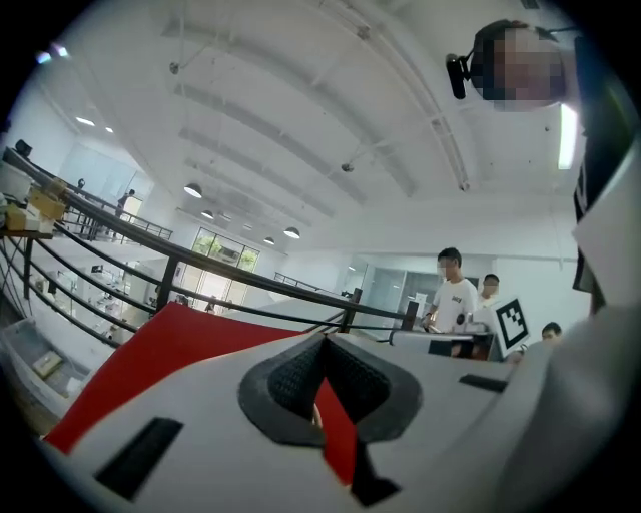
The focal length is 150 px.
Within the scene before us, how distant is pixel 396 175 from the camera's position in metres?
2.834

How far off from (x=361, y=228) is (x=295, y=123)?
10.488 ft

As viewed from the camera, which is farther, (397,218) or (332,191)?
(332,191)

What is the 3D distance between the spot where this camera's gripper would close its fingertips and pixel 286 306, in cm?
269.3

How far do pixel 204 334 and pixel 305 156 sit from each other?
398.3 centimetres

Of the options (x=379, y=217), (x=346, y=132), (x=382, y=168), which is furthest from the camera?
(x=379, y=217)

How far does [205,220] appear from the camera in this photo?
19.183ft

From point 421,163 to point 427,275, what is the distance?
10.351 ft

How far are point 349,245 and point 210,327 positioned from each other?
420.3 cm

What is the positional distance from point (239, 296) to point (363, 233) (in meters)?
6.316

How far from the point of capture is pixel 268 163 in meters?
4.004

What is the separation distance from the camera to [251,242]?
6873 mm

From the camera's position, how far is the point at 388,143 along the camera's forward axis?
2.252m

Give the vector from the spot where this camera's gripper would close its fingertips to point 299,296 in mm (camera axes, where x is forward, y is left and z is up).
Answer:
(1012, 176, -250)

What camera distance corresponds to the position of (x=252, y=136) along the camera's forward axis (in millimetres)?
3056

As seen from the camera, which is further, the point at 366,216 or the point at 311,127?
the point at 366,216

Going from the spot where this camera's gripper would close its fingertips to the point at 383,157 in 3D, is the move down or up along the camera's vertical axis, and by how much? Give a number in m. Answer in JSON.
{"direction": "up", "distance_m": 2.021}

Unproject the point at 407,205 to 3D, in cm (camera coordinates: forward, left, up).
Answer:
(338.0, -212.5, 126.5)

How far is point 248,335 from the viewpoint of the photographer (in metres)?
0.672

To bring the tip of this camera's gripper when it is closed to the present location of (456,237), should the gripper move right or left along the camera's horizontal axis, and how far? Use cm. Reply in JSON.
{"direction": "right", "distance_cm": 249.0}

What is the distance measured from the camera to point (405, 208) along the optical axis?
11.151ft

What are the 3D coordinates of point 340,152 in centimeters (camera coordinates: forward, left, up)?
(303.5, -41.0, 236.7)

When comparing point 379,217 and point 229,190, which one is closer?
point 379,217

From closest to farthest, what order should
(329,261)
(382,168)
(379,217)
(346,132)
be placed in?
(346,132)
(382,168)
(379,217)
(329,261)

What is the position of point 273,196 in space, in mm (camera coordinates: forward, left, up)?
(5470, 1860, 2308)

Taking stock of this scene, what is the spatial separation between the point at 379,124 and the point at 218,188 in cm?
620.8

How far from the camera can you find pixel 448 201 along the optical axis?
2.553 meters
